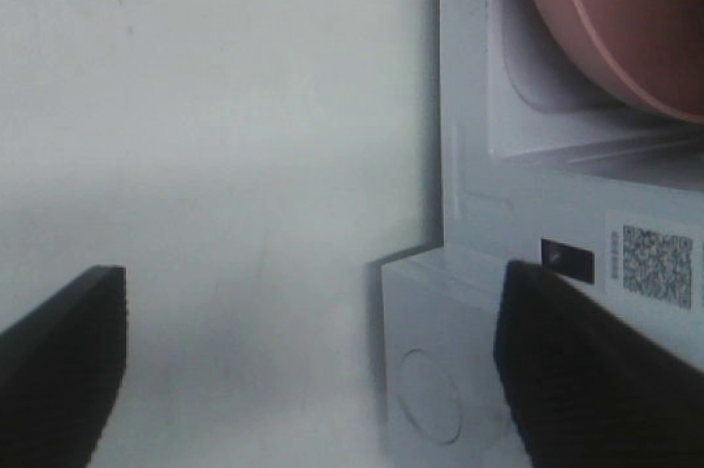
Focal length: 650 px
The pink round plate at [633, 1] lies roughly 22 centimetres from the fingertips.
